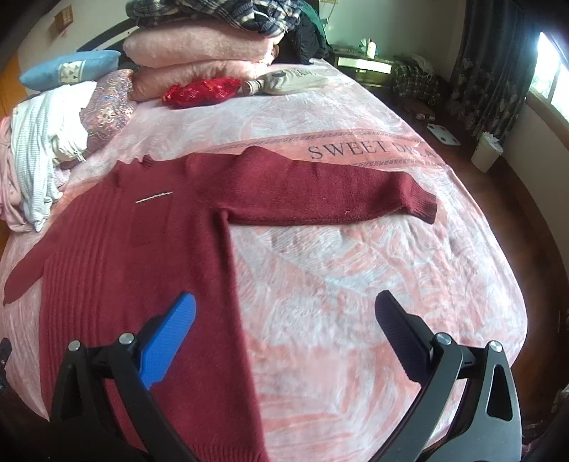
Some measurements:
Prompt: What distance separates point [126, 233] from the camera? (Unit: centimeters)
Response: about 30.3 cm

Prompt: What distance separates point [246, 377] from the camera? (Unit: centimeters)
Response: about 20.4 cm

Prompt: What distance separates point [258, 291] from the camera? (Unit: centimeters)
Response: about 26.2 cm

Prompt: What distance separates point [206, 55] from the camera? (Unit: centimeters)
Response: about 53.8 cm

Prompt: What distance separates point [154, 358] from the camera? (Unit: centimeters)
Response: about 6.6 cm

